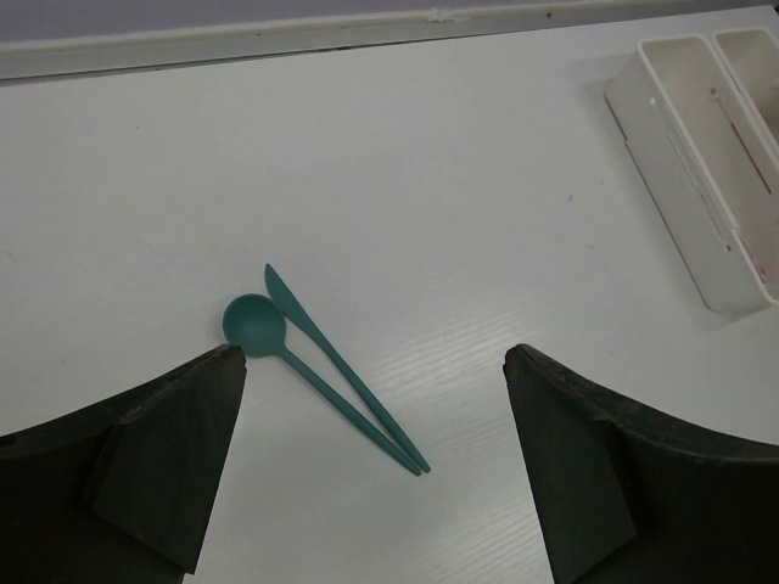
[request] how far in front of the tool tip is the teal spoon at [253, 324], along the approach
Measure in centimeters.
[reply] 11.0 cm.
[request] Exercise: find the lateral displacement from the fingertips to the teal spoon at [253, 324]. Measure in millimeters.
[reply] Left by 89 mm.
